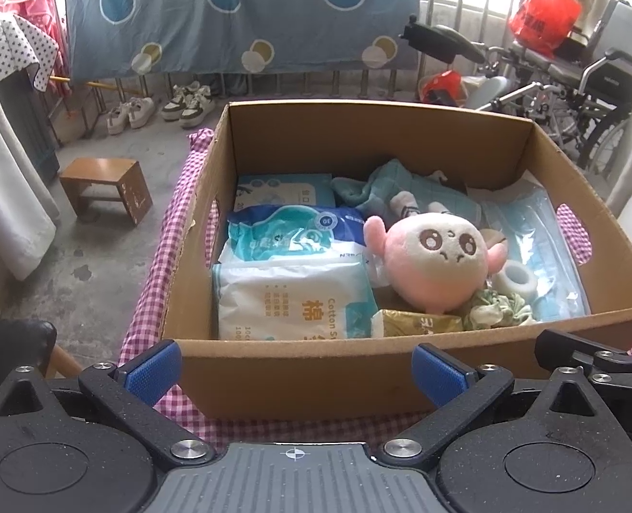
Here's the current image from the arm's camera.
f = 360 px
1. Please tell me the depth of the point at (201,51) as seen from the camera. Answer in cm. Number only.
137
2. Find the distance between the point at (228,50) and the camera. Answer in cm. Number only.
138
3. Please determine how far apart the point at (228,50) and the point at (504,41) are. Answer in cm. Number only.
132
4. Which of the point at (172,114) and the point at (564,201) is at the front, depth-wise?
point at (564,201)
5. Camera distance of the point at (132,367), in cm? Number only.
9
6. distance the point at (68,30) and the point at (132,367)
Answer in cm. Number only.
188
